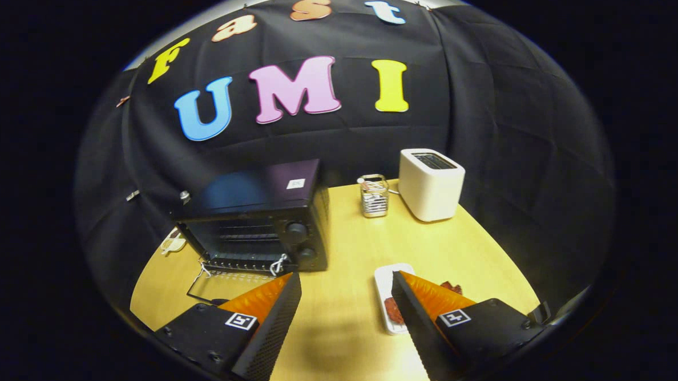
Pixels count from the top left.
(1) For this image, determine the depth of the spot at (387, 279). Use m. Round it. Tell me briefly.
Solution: 0.27 m, roughly.
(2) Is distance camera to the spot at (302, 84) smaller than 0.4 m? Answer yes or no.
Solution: No.
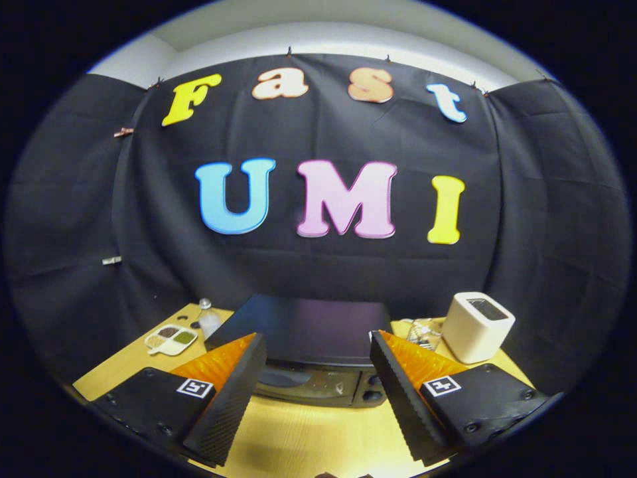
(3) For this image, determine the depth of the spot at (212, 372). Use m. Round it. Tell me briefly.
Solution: 0.08 m, roughly.
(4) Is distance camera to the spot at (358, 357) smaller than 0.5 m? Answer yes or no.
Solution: Yes.
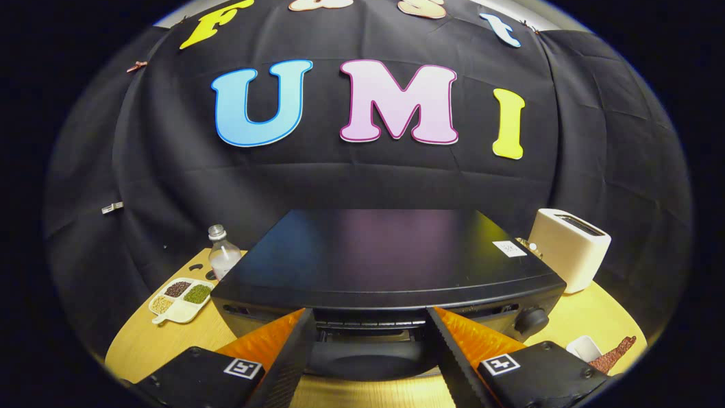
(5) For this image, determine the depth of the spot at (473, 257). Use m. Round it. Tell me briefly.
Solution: 0.20 m, roughly.
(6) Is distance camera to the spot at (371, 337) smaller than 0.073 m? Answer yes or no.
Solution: No.
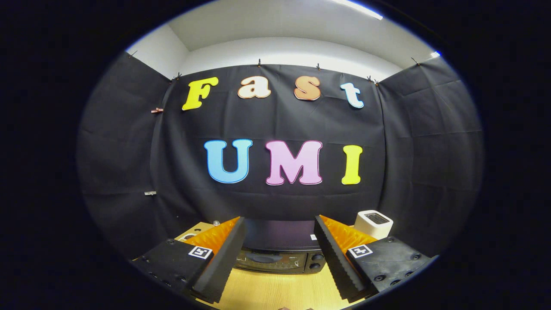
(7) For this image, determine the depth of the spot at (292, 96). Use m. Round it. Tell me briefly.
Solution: 0.91 m, roughly.
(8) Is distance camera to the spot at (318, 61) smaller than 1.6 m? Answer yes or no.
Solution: Yes.
